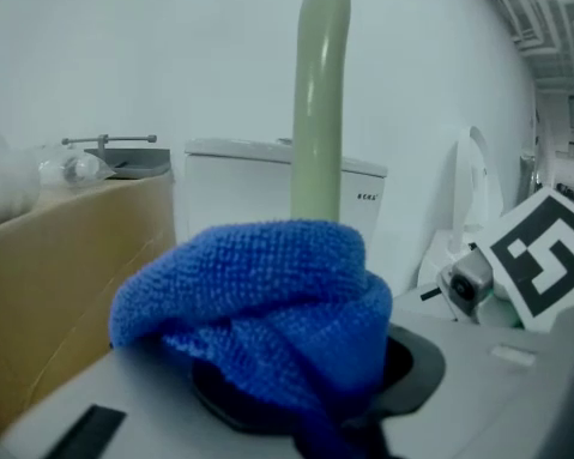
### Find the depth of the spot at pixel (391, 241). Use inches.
25.7 in.

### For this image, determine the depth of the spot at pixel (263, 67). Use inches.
14.4 in.

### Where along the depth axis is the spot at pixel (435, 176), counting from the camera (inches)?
23.0 in.

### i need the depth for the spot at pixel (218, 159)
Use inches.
9.6 in.

